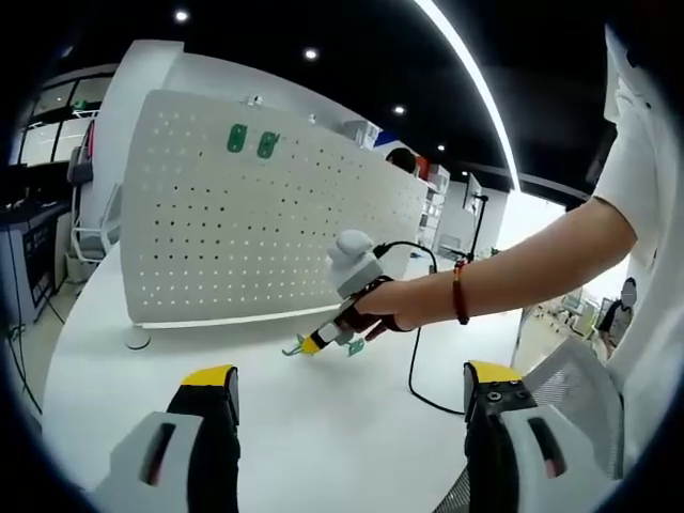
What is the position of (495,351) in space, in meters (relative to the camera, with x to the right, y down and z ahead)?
(0.389, 0.235, 0.469)

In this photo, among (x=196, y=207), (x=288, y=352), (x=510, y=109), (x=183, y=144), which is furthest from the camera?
(x=510, y=109)

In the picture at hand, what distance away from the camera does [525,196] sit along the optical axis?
4.252m

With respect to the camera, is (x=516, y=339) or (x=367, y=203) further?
(x=516, y=339)

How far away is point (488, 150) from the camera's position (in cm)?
349.2

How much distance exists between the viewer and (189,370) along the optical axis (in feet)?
0.749

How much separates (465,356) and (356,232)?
38.9 cm

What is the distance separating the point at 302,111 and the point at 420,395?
3.310 meters

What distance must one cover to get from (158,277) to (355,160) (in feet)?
1.384

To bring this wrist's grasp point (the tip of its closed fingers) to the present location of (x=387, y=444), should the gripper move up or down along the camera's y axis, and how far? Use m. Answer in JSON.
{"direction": "down", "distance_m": 0.170}

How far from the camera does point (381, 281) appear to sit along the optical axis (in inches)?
11.38

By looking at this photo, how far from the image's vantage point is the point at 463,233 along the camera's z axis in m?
4.802

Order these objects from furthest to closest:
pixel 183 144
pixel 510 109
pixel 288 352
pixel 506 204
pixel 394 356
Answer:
pixel 506 204 > pixel 510 109 > pixel 394 356 > pixel 288 352 > pixel 183 144

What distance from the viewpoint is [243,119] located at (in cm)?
26.5

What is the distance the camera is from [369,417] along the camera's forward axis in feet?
0.807

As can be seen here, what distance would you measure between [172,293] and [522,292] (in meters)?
0.469

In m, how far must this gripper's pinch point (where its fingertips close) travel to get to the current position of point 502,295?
0.174

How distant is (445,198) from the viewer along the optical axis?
500.7 centimetres

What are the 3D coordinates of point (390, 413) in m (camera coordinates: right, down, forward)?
(0.059, 0.209, 0.258)

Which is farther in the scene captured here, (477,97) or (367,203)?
(477,97)

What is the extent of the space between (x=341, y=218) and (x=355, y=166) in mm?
114

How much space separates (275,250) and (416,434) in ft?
1.208

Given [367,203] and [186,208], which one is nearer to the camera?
[186,208]

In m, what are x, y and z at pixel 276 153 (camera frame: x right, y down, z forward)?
(-0.116, -0.176, 0.324)

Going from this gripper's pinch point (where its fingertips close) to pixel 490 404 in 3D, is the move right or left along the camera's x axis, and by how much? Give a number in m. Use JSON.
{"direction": "right", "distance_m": 0.055}

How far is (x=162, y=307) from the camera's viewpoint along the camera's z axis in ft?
0.890

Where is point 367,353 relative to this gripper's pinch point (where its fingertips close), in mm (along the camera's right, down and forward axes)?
(39, 119, 270)
